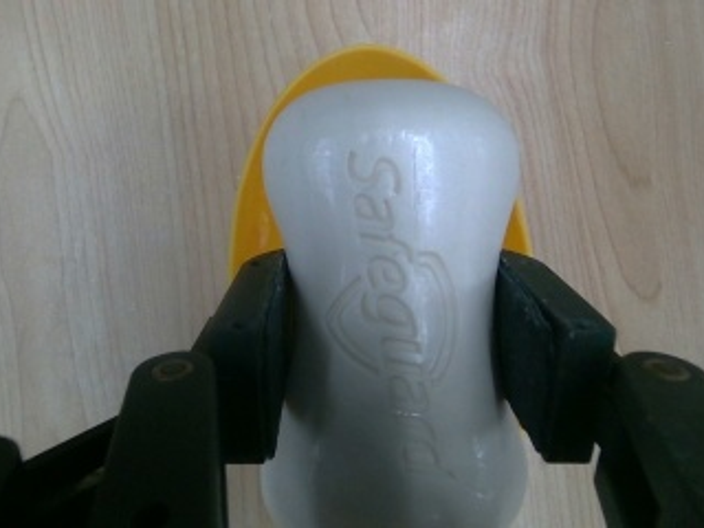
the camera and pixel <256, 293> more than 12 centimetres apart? No
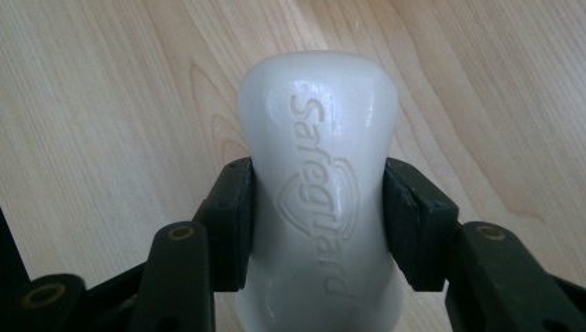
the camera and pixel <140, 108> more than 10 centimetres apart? Yes
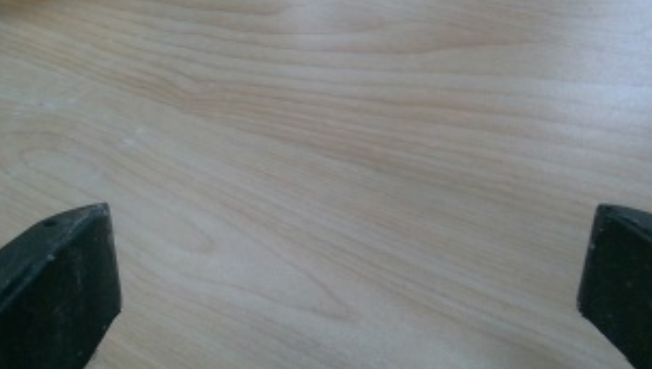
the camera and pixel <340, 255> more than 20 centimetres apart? No
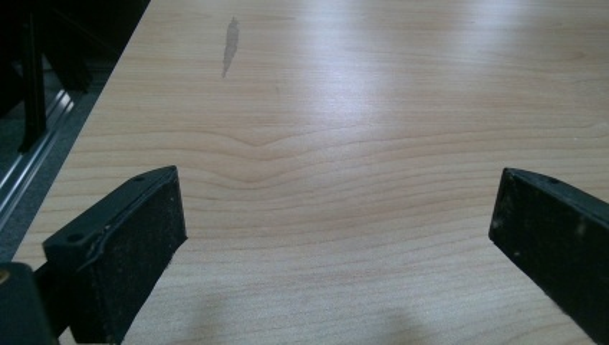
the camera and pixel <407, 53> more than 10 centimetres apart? Yes
